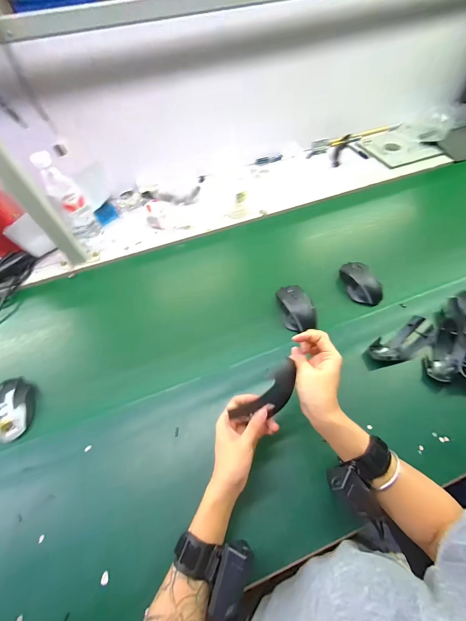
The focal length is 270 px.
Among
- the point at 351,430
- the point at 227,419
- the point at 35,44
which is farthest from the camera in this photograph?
the point at 35,44

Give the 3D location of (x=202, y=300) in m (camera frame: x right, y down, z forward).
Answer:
(-0.114, -0.037, 1.074)

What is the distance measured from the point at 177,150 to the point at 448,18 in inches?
37.60

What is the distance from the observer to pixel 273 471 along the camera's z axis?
476mm

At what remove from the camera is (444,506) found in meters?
0.312

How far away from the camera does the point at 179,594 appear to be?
0.308 metres

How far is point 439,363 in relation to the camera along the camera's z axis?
0.464 metres

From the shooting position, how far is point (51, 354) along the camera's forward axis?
700 mm

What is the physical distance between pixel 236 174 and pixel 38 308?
0.710m

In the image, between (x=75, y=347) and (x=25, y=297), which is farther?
(x=75, y=347)

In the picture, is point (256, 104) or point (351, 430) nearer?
point (351, 430)

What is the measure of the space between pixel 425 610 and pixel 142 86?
113.8 centimetres

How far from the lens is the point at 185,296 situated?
3.450ft

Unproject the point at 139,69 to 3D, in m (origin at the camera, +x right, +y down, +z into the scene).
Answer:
(-0.256, -0.675, 0.782)

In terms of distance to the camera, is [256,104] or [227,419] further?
[256,104]

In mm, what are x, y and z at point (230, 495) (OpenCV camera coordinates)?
(-2, 240, 344)

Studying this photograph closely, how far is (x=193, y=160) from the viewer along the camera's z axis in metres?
0.977

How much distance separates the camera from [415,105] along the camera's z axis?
3.259 ft

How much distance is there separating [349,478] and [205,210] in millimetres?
724

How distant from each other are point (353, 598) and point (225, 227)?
749mm

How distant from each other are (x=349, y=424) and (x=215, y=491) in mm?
191

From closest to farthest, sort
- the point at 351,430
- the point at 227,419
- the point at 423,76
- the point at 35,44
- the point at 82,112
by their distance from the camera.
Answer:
the point at 351,430, the point at 227,419, the point at 35,44, the point at 82,112, the point at 423,76

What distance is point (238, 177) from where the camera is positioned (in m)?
0.871
